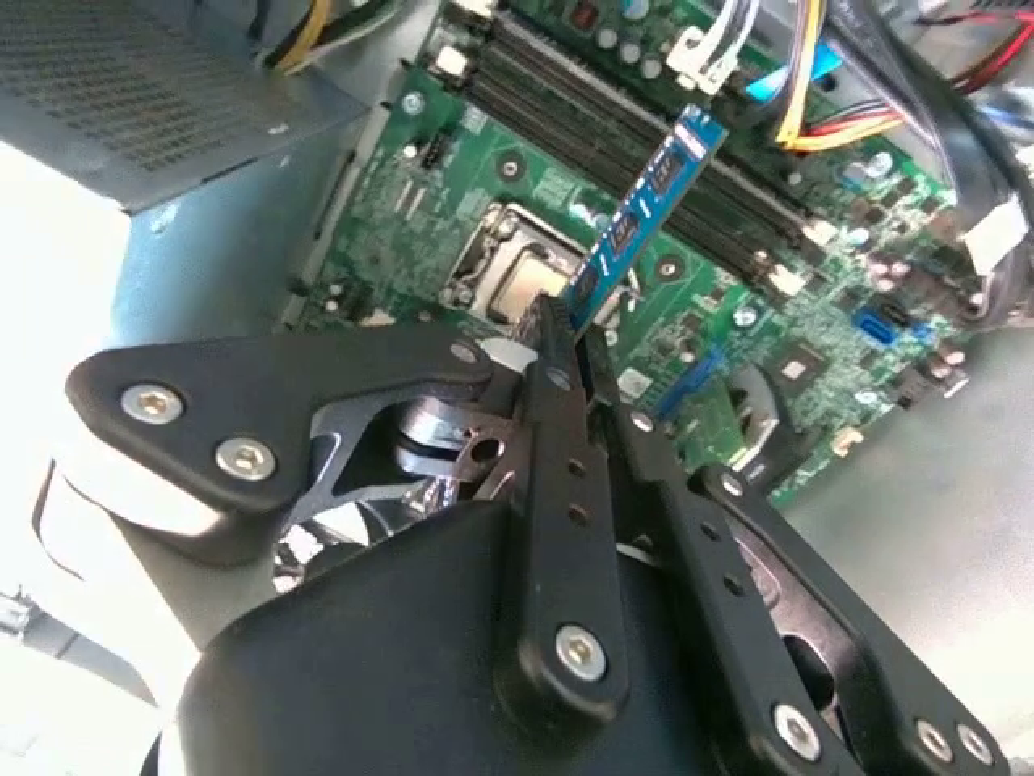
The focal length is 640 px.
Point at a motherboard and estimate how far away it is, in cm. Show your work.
Location: (792, 307)
Opposite edges: (386, 124), (965, 339)
Span in pixels = sqrt((965 - 386)^2 + (339 - 124)^2) = 618 px
True span ≈ 24.6 cm
Depth = focal length * true span / span in pixels = 640 * 24.6 / 618 = 25.5 cm
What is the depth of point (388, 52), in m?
0.242
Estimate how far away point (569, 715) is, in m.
0.061
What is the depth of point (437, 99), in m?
0.239
